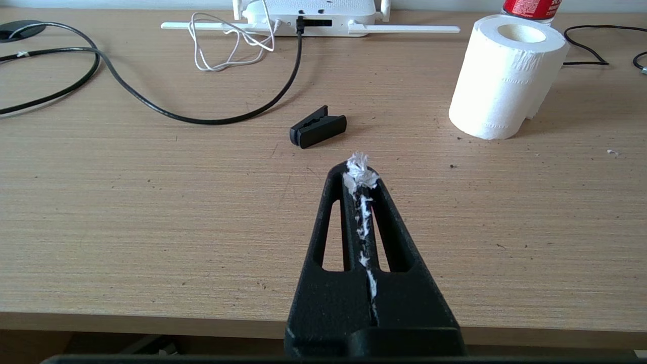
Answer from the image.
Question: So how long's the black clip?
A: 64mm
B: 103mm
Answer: A

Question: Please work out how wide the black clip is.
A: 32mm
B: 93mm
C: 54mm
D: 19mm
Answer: A

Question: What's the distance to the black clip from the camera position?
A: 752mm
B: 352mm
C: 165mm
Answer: B

